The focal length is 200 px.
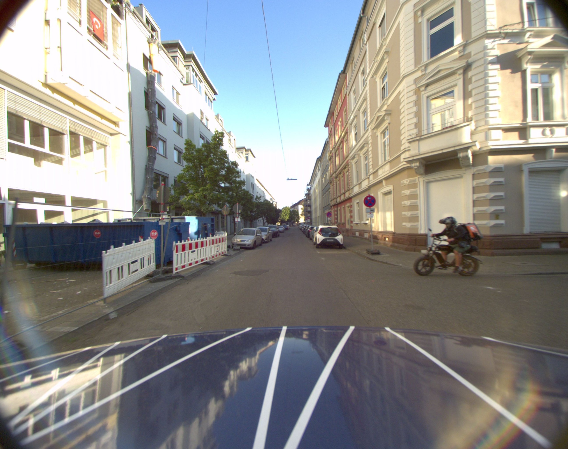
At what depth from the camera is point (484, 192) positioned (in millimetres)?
7797

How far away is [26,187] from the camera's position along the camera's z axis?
885 cm

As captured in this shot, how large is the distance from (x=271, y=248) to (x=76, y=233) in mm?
10050

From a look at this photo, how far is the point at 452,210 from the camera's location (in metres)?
8.71

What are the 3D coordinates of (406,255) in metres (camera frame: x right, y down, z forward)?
(5.81, 1.37, 9.58)

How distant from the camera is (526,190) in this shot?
7.60 m

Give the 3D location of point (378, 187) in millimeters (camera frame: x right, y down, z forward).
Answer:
(6230, -2569, 13254)

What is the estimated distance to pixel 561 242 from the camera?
24.8 ft

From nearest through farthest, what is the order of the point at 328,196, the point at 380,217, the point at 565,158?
the point at 565,158 → the point at 380,217 → the point at 328,196

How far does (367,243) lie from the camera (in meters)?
14.7

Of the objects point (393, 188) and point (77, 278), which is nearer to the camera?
point (77, 278)

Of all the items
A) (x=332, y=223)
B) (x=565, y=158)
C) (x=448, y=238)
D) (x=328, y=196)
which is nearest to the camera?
(x=448, y=238)

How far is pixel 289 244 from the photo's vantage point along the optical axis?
16.3 meters

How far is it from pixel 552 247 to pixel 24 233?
65.6 feet

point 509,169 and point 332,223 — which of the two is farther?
point 332,223

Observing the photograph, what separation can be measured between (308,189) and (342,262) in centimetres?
6755

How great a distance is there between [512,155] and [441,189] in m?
2.40

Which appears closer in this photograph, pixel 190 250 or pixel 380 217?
pixel 190 250

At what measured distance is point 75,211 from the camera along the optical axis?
1087cm

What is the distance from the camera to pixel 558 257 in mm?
7433

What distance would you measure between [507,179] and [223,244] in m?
12.3

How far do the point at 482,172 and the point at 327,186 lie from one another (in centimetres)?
2888

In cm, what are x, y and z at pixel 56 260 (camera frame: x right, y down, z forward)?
(-835, 124, 729)
